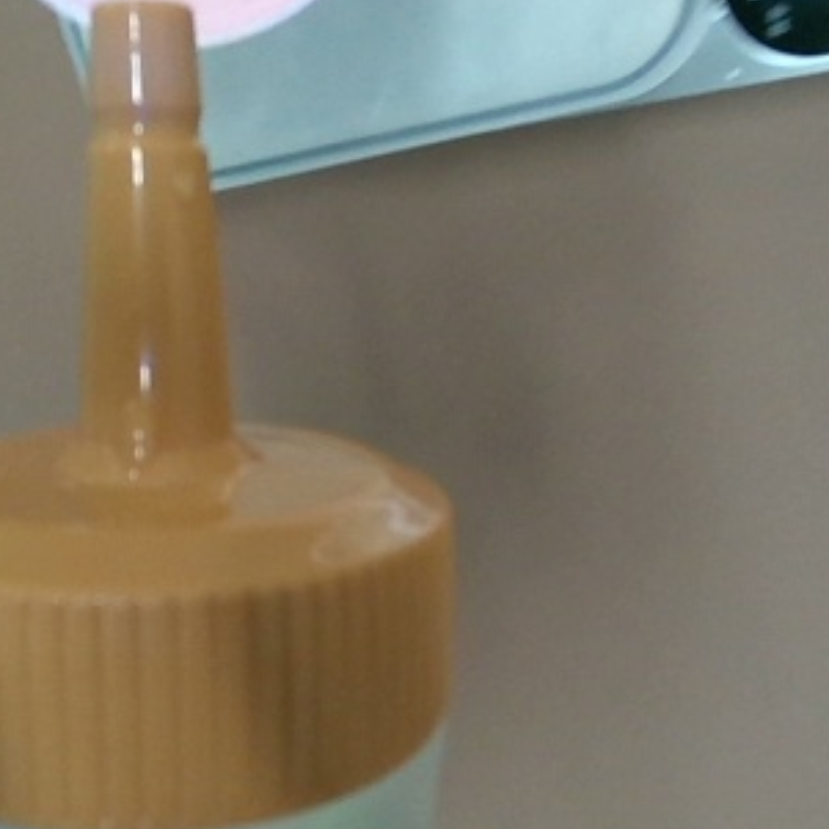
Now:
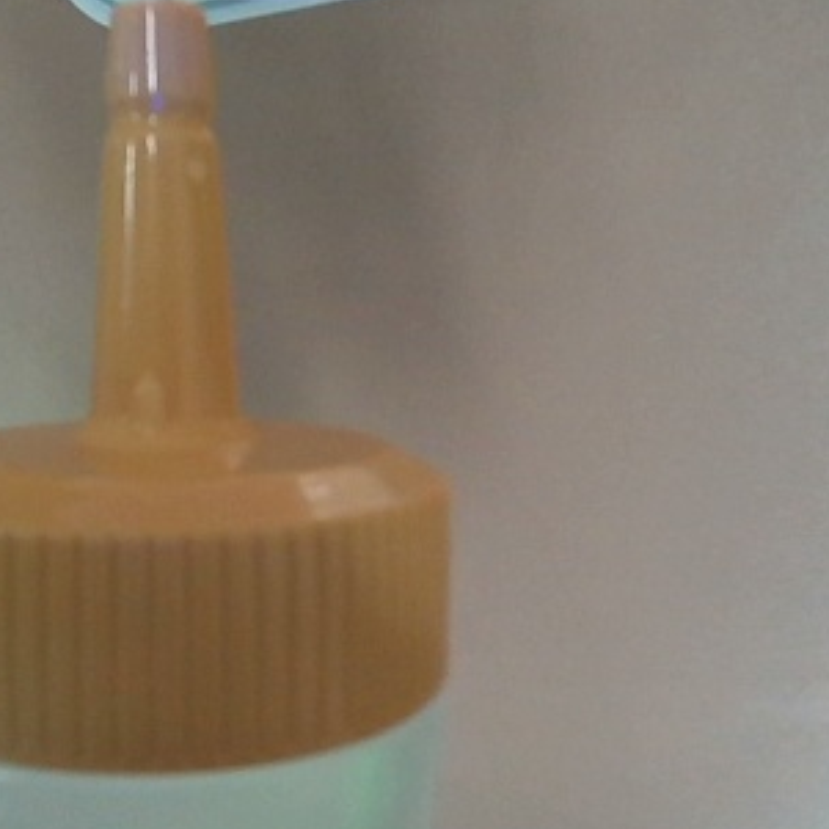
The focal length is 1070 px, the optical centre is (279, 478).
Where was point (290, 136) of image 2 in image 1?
[319, 314]
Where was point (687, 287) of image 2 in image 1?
[698, 474]
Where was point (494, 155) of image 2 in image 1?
[502, 335]
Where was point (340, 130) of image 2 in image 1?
[363, 310]
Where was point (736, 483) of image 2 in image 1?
[776, 703]
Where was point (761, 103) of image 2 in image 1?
[746, 285]
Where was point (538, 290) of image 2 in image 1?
[552, 474]
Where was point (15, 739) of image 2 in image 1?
on the gripper
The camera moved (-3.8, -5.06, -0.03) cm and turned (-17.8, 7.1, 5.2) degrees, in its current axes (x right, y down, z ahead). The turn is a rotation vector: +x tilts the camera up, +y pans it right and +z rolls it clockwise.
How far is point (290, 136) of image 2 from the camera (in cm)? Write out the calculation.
In image 1: (319, 314)
Lens distortion: small
With the camera's turn undone = (319, 314) rotated by (17.8, -7.1, -5.2) degrees = (149, -54)
Parallax in y = -54 − 136 = -190 px
Pixels from centre = -54 − 478 = -532 px
Depth = (focal length × move down − pixels from centre × move ahead) ÷ parallax = (1070 × (-5.06) − (-532) × (-0.03)) ÷ (-190) = (-5414.2 − 15.96) ÷ (-190) = -5430.16 ÷ (-190) = 28.6 cm
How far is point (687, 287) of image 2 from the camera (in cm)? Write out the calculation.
In image 1: (698, 474)
Lens distortion: small
With the camera's turn undone = (698, 474) rotated by (17.8, -7.1, -5.2) degrees = (552, 104)
Parallax in y = 104 − 287 = -183 px
Pixels from centre = 104 − 478 = -374 px
Depth = (focal length × move down − pixels from centre × move ahead) ÷ parallax = (1070 × (-5.06) − (-374) × (-0.03)) ÷ (-183) = (-5414.2 − 11.22) ÷ (-183) = -5425.42 ÷ (-183) = 29.6 cm
